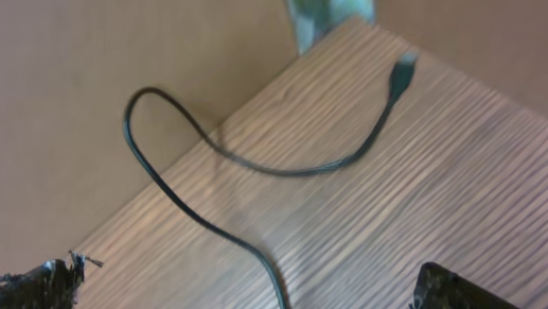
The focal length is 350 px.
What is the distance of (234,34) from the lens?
0.277 meters

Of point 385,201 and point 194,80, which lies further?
point 194,80

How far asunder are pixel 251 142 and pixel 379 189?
0.385 feet

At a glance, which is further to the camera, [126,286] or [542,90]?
[126,286]

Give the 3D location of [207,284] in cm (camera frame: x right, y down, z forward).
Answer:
(-5.3, 10.2, 26.8)

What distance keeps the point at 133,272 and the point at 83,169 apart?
0.326 ft

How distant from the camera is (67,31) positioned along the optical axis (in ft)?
0.641

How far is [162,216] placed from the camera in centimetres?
30.7

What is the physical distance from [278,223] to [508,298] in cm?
15.1

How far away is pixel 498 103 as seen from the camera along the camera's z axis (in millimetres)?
264

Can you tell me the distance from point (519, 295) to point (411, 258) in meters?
0.059

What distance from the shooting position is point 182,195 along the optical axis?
12.21 inches

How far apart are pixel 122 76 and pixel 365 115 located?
0.193 metres

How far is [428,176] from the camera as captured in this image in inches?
10.05

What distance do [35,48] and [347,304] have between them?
9.94 inches

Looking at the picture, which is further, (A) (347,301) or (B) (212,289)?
(B) (212,289)

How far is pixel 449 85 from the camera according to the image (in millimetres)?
281

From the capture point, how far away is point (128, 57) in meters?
0.231

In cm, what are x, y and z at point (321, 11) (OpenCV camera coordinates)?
(4.5, -13.6, 33.0)

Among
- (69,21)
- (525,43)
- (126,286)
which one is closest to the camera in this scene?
(69,21)

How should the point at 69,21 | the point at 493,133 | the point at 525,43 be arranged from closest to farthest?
1. the point at 69,21
2. the point at 525,43
3. the point at 493,133

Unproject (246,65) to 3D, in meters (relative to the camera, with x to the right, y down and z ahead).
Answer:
(-0.025, -0.080, 0.307)

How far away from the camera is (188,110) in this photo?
0.297 m
